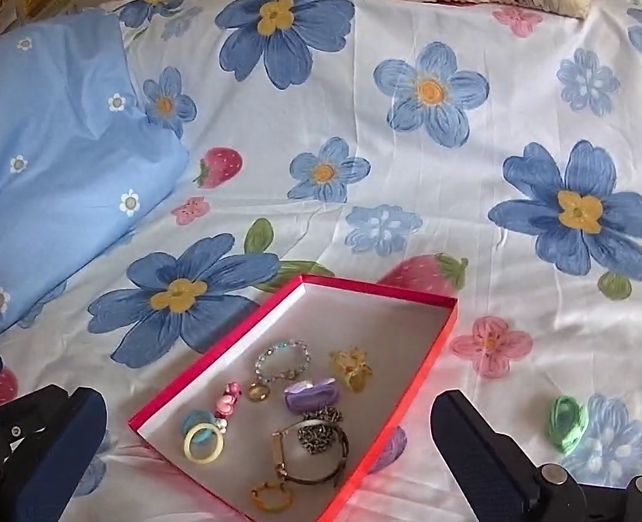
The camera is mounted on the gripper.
How far back from the lens is the shallow red box near x=352, y=318? Answer in cm. Tell me briefly. Don't guess: give null if it isn't shown.
Answer: 43.8 centimetres or so.
Which has more distance from the camera: the surface at x=406, y=353 or the surface at x=467, y=444? Tell me briefly.
Answer: The more distant is the surface at x=406, y=353.
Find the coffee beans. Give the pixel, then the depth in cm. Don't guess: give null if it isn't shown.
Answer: null
Find a yellow clip. Give the pixel, then the depth in cm. Don't guess: give null if it isn't shown.
Answer: x=351, y=367, 34.1 centimetres
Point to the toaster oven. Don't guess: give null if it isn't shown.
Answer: null
how far away is the surface at x=209, y=31 from the camera in this shot
Answer in cm. Tell me briefly.
Answer: Estimated at 65.7 centimetres.
Where in the image can you see a light blue pillow? Don't guess: give null if it isn't shown.
Answer: x=17, y=185
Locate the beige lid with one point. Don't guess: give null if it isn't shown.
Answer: null
